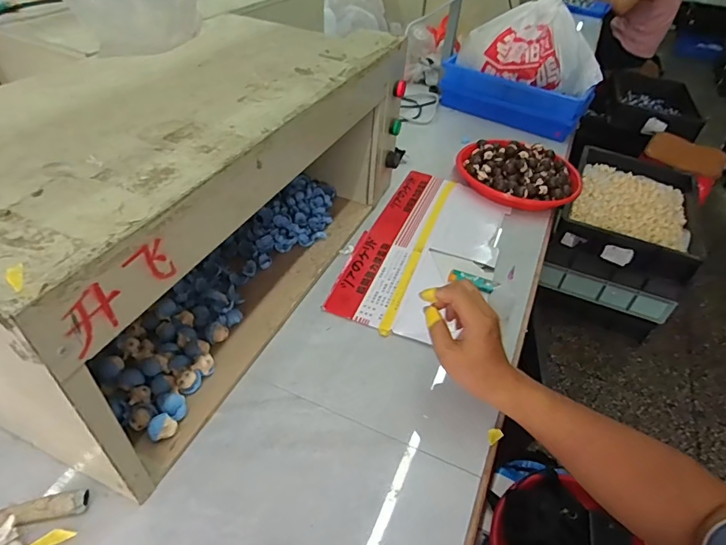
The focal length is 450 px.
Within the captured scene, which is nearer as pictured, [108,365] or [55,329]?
[55,329]

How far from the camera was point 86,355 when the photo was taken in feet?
1.08

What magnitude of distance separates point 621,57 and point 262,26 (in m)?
2.25

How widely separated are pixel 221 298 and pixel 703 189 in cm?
170.8

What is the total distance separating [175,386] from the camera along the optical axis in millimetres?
522

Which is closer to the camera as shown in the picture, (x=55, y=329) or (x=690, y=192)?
(x=55, y=329)

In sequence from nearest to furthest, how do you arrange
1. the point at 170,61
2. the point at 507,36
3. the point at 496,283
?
the point at 170,61 → the point at 496,283 → the point at 507,36

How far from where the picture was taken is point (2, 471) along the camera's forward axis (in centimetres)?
47.2

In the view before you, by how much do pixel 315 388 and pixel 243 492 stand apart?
14.0 centimetres

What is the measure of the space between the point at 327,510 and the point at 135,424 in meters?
0.22

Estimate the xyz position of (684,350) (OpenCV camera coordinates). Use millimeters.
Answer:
(1116, 270, 1521)

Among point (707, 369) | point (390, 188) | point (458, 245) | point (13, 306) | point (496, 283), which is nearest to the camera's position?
point (13, 306)

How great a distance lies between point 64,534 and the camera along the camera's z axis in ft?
1.39

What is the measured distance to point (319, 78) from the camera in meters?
0.56

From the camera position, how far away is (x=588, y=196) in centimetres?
150.0

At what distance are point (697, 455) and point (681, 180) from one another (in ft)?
2.97

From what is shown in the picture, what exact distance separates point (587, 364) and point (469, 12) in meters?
1.16

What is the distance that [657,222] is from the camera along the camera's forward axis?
55.02 inches

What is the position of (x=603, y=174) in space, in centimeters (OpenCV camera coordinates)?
(86.0, -34.8, 157.9)

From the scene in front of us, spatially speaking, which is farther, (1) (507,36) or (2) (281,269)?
(1) (507,36)

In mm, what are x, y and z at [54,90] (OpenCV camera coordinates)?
(-319, -188, 482)

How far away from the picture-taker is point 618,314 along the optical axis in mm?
1527

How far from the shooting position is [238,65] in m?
0.57
